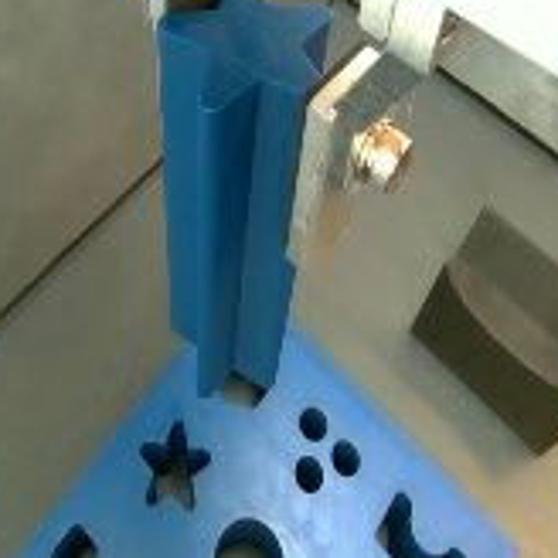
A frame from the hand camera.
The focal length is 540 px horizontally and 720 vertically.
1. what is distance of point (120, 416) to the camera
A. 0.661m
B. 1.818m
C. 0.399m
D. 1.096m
C
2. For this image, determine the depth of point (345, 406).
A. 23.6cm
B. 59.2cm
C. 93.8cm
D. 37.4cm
D
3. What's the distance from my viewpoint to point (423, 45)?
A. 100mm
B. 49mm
A
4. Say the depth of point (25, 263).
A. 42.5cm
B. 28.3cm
A
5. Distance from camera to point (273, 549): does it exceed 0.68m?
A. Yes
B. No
B
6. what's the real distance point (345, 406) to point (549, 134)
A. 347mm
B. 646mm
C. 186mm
A
